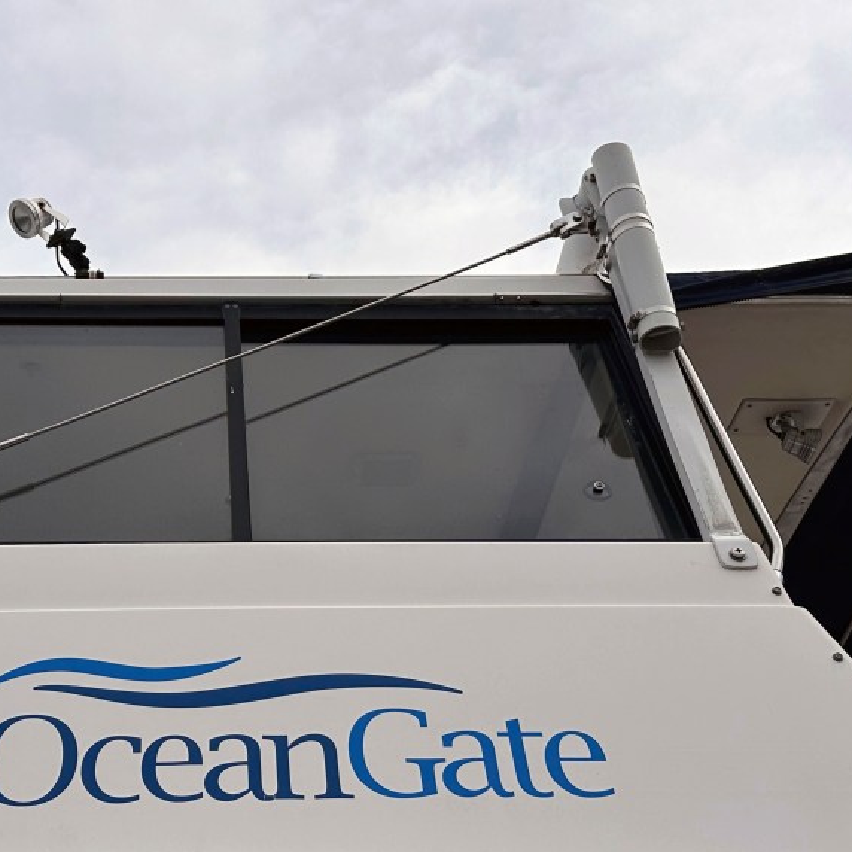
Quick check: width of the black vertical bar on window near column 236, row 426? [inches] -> 0.8 in
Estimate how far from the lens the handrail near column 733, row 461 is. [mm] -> 1642 mm
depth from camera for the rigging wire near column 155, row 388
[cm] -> 165.3 cm
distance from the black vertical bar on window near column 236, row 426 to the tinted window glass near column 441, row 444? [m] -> 0.303 m
